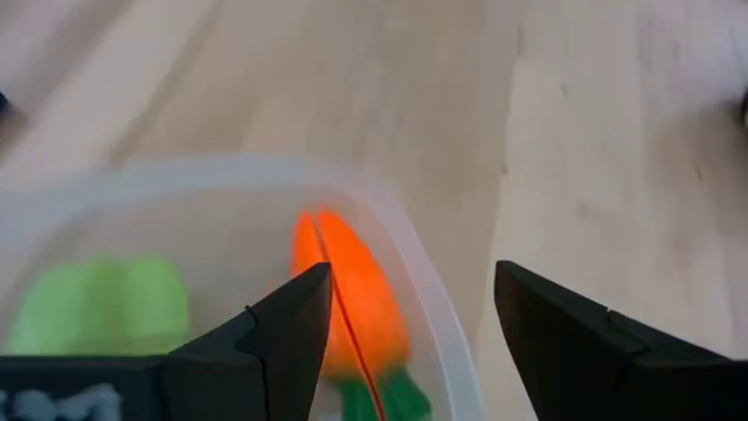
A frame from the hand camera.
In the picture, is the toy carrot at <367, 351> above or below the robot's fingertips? Below.
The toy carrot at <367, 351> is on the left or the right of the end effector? Left.
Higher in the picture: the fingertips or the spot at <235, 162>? The spot at <235, 162>.
